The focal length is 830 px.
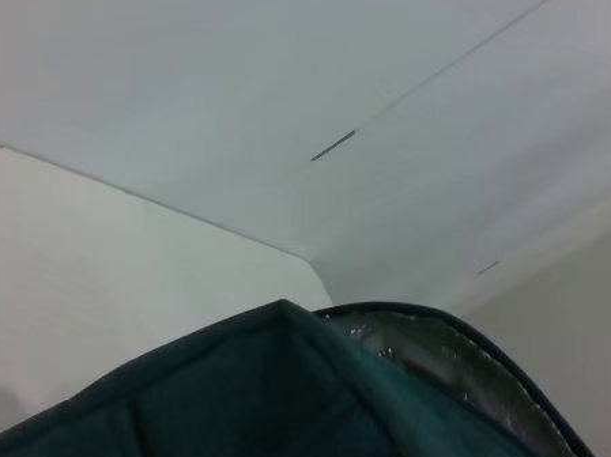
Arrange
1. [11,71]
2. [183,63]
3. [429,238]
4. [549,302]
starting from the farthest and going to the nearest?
1. [549,302]
2. [429,238]
3. [183,63]
4. [11,71]

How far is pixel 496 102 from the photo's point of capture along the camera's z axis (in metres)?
0.745

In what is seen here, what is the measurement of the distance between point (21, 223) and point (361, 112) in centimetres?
28.9

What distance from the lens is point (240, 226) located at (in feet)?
2.391

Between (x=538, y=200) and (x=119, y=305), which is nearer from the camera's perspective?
(x=119, y=305)

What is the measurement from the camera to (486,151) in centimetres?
84.8

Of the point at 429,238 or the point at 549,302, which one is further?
the point at 549,302

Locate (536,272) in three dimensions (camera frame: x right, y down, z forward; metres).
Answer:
(0.437, 0.084, 1.600)

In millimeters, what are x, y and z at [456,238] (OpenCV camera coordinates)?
(196, 13, 1090)

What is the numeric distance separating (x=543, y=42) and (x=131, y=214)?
0.357 m

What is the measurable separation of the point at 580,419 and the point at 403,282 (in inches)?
23.93

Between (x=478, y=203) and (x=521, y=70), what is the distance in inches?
12.17

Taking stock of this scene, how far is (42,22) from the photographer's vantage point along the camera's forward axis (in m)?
0.395

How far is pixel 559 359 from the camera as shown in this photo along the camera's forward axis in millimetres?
1585

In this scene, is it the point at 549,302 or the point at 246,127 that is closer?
the point at 246,127

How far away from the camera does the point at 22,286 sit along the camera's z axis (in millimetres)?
412

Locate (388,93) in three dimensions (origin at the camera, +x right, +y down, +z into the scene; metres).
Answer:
(0.063, -0.103, 0.631)

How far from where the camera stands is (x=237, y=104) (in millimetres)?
541

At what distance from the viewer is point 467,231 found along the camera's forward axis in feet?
3.567

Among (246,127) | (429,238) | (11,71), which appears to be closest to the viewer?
(11,71)

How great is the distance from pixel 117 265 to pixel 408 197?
41.9 cm

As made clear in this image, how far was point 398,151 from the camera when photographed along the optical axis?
2.430ft

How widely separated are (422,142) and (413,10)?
0.218 m
